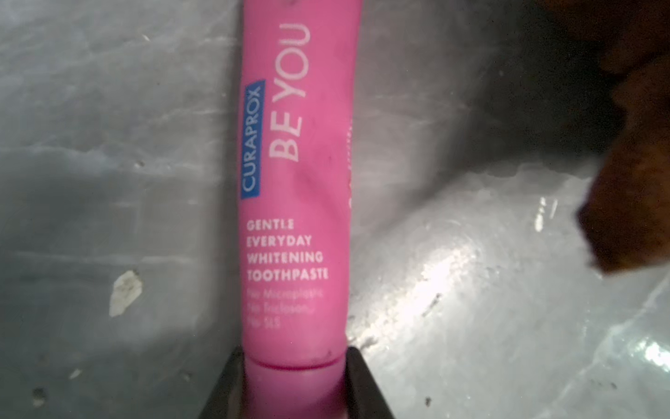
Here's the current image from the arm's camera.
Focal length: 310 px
Depth to the surface at (203, 55), please.
Answer: 102 millimeters
Give me the range from the camera to the surface at (393, 354).
Answer: 111 millimeters
Depth to the surface at (235, 241), please.
Answer: 102 millimeters
Depth to the surface at (622, 193), please.
Answer: 69 millimeters
Where along the depth axis is the surface at (202, 173), counting from the camera?
Answer: 101 millimeters
distance from camera to the surface at (76, 347)?
Answer: 91 millimeters
